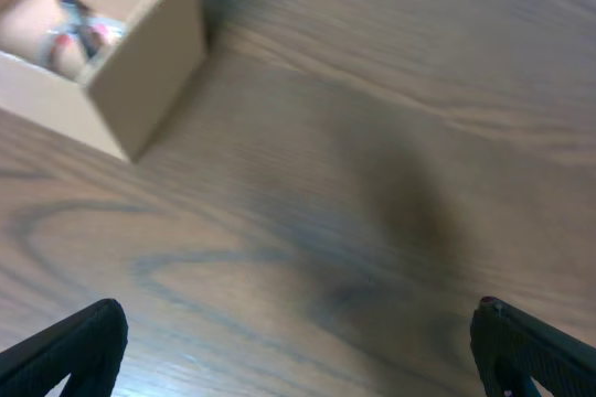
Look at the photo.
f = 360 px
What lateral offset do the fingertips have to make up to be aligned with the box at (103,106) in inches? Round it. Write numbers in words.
five inches to the left
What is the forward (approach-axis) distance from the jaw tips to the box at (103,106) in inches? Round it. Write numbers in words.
six inches
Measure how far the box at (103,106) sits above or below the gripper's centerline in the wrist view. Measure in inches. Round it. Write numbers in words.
one inch up
